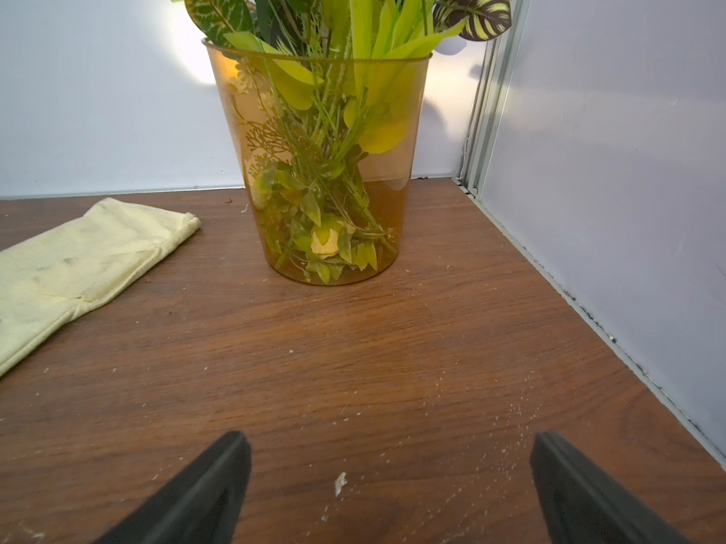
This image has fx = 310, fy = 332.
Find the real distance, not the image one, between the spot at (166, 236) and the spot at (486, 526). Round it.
around 0.34 metres
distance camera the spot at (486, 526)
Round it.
around 0.15 metres
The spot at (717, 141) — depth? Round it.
around 0.20 metres
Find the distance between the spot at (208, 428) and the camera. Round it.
around 0.19 metres
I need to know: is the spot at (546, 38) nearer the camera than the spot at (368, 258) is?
no
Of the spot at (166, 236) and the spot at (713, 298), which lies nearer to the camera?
the spot at (713, 298)
